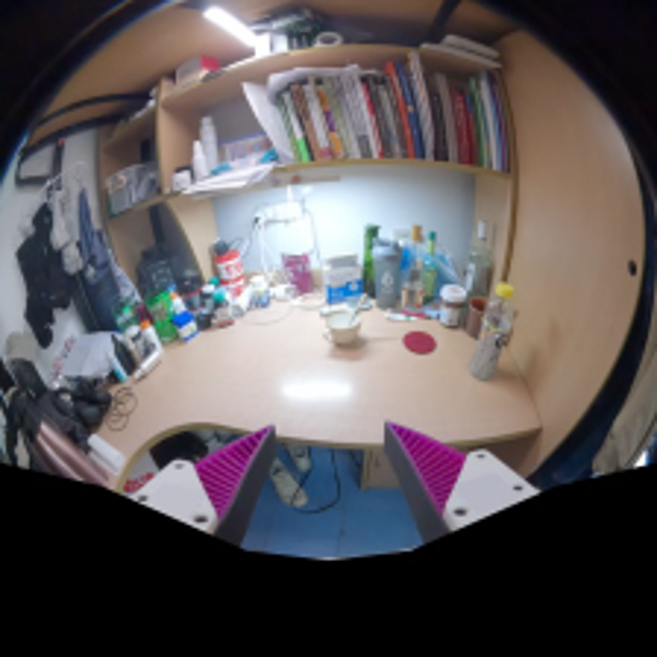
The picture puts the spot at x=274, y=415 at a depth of 51.8 cm.
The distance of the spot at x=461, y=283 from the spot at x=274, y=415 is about 71.6 cm.
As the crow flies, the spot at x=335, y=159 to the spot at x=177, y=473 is 67.8 cm.
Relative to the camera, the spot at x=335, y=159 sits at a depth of 54.8 cm.
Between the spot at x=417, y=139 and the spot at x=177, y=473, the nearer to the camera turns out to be the spot at x=177, y=473.
